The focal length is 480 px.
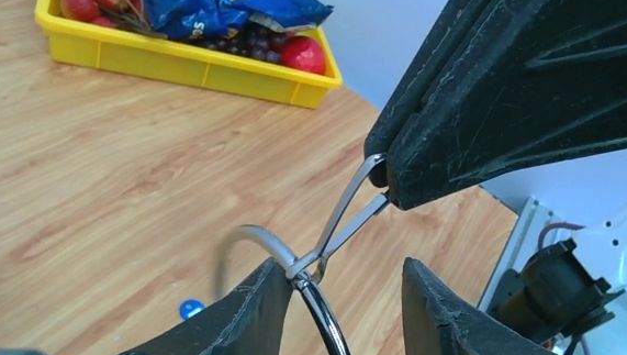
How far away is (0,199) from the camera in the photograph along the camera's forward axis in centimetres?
43.7

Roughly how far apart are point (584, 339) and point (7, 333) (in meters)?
0.626

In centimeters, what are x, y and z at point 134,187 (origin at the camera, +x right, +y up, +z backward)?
(-18.3, -1.1, -50.0)

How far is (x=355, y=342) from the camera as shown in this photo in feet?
1.517

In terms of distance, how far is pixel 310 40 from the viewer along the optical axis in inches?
27.64

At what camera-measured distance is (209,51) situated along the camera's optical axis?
609 mm

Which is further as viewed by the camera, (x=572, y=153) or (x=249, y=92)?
(x=249, y=92)

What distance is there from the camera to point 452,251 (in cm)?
61.3

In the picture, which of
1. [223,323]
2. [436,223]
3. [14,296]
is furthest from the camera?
[436,223]

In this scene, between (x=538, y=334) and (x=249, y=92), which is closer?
(x=538, y=334)

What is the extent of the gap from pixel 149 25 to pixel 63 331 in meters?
0.354

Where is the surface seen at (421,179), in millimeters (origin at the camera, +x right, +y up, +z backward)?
(22, 0, -95)

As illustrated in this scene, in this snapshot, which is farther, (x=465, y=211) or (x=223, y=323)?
(x=465, y=211)

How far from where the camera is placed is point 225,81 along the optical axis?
650 mm

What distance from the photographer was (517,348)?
0.077 meters

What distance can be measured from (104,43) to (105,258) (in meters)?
0.270

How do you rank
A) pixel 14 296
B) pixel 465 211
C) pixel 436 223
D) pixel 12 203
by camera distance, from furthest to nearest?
pixel 465 211
pixel 436 223
pixel 12 203
pixel 14 296

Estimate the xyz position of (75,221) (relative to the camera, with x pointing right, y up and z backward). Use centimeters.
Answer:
(-21.8, -4.1, -44.8)

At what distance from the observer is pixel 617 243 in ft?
1.363

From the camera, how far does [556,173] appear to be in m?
0.749

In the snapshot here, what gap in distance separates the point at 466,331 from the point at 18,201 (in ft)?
1.513

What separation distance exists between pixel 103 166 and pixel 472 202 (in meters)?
0.504
